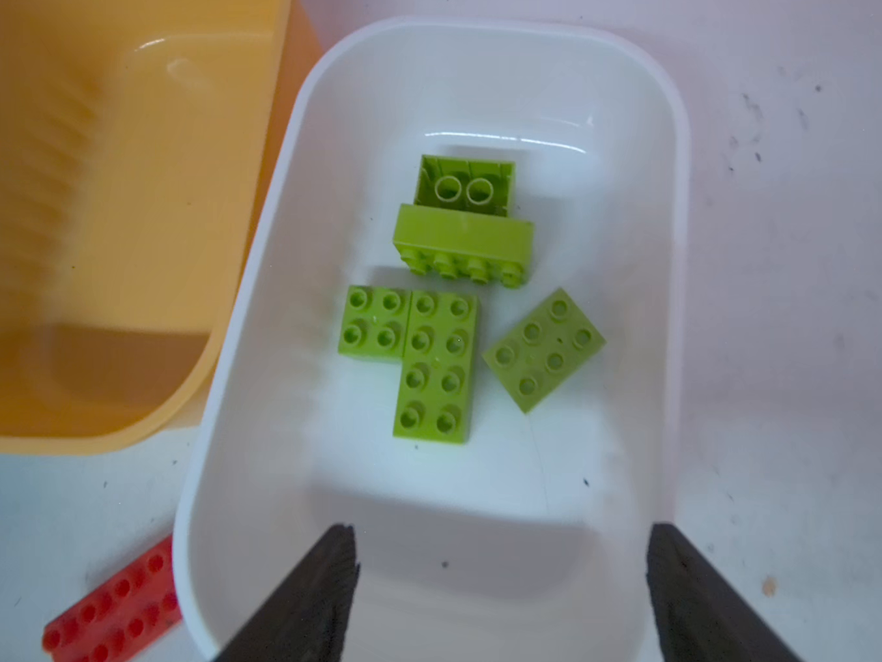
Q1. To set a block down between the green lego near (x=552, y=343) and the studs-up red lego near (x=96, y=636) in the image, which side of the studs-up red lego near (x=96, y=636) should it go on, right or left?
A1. right

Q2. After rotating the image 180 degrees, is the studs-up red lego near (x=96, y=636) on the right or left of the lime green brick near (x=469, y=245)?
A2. right

